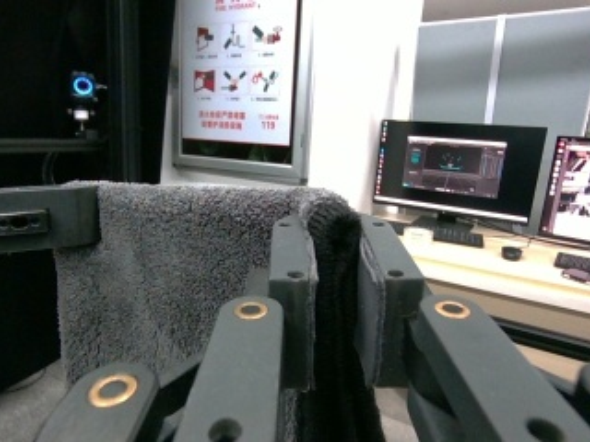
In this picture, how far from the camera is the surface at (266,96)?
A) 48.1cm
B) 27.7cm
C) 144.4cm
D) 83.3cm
C) 144.4cm
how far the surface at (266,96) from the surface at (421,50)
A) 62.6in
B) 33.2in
B) 33.2in
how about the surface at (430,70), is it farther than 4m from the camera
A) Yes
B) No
B) No
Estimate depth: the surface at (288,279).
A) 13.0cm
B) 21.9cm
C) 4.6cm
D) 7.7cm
D) 7.7cm
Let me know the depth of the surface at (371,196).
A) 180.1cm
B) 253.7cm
A) 180.1cm
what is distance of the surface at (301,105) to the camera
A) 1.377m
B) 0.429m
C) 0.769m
A) 1.377m
